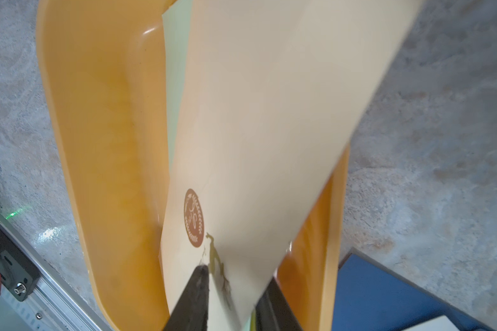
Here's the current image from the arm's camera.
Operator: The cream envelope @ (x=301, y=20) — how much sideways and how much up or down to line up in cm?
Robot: 1.8 centimetres right and 9.1 centimetres up
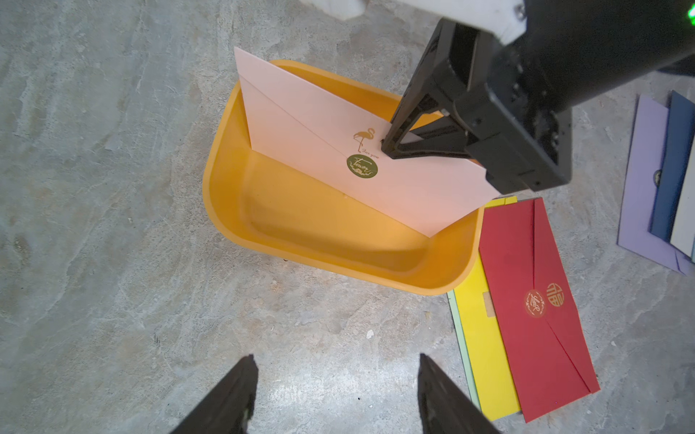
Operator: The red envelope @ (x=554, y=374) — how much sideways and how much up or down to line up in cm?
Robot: 24.6 centimetres right and 17.8 centimetres down
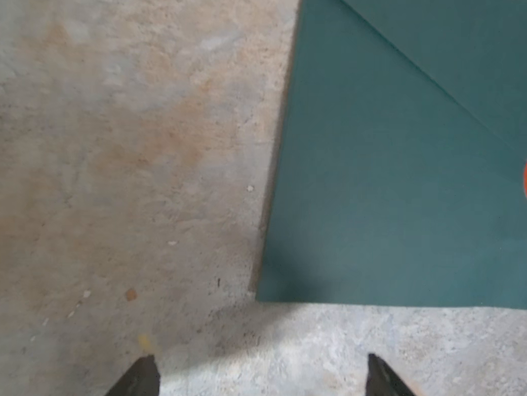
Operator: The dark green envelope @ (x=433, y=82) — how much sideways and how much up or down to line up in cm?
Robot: 5.7 centimetres right and 6.2 centimetres up
